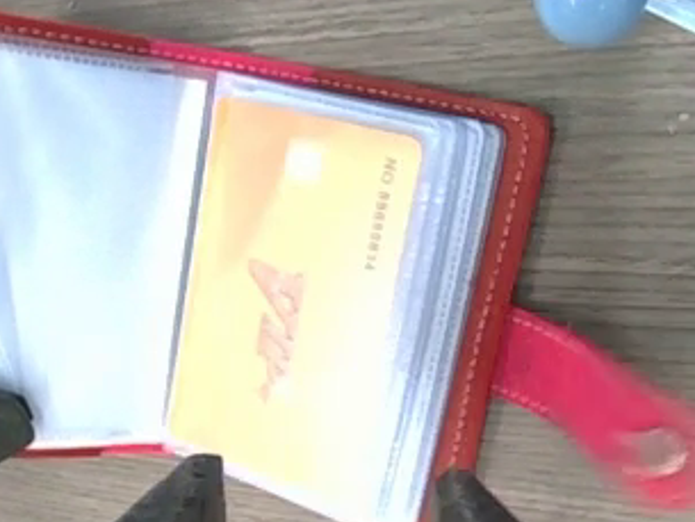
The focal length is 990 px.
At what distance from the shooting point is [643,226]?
0.208m

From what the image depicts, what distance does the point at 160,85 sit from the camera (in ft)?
0.732

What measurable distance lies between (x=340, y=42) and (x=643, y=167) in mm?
75

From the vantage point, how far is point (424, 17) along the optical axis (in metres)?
0.225

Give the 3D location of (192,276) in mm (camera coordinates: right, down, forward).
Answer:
(-37, 4, 235)

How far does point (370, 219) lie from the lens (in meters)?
0.216

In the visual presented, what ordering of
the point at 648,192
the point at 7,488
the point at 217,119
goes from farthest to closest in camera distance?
the point at 7,488 → the point at 217,119 → the point at 648,192

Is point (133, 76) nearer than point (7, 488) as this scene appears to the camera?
Yes

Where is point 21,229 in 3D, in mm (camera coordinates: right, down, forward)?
(-73, -7, 221)

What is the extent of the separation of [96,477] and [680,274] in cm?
16.8

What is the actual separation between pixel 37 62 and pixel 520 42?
102 millimetres

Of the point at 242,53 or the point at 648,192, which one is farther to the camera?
the point at 242,53

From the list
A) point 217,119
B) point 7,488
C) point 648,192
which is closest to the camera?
point 648,192

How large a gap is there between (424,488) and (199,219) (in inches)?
3.22

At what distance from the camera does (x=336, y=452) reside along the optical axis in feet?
0.733

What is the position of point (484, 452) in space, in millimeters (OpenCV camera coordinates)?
(32, 45, 227)

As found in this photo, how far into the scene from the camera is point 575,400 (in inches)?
8.38

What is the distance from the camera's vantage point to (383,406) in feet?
0.714

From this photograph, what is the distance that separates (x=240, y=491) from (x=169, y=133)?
9.5 centimetres

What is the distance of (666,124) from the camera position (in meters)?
0.205

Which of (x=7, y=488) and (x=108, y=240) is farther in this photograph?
(x=7, y=488)

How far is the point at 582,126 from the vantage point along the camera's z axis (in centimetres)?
21.3

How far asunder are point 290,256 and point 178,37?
0.221 feet
